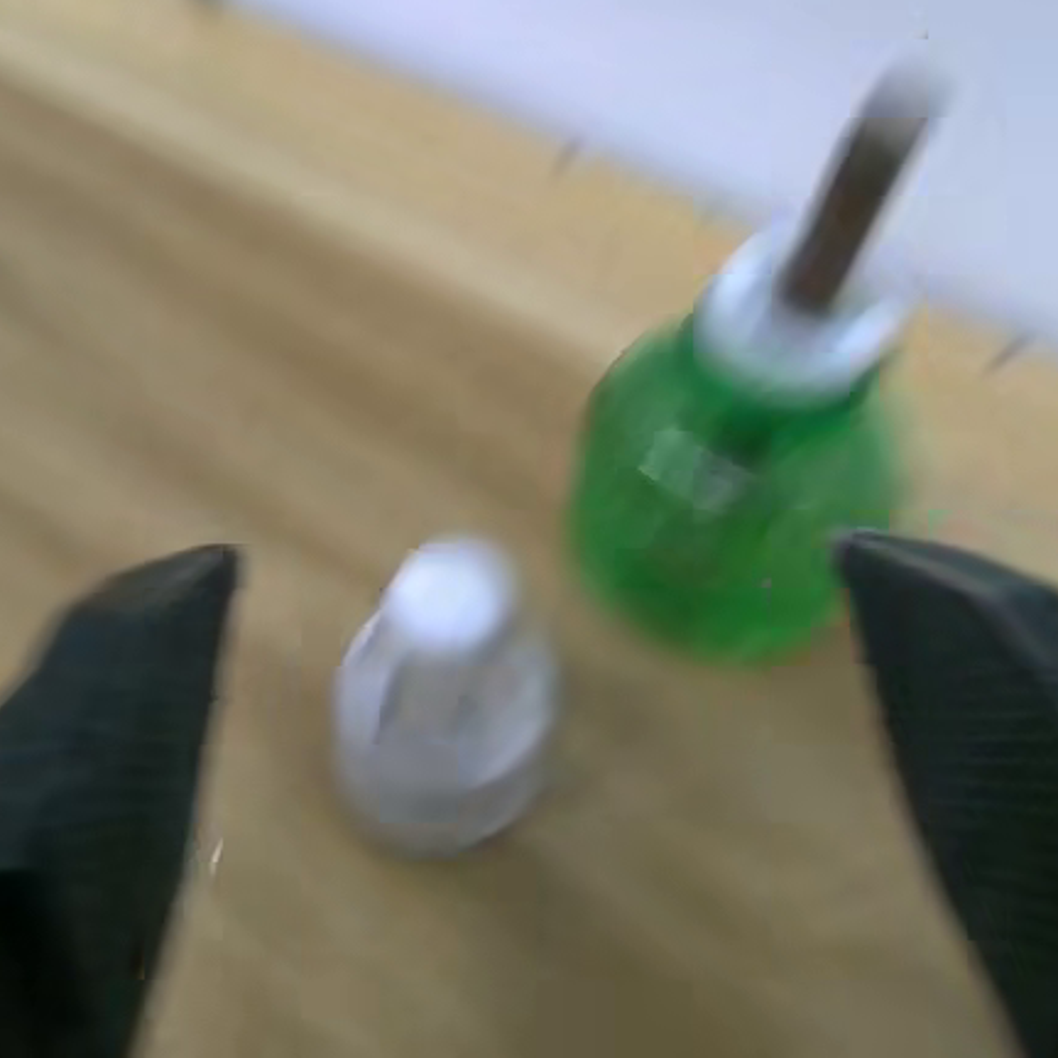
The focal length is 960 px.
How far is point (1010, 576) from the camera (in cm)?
8.2
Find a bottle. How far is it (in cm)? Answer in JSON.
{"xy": [444, 716], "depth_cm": 12.5}
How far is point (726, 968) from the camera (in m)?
0.13
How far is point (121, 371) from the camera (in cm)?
19.5
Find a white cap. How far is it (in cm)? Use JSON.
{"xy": [782, 348], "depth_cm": 11.3}
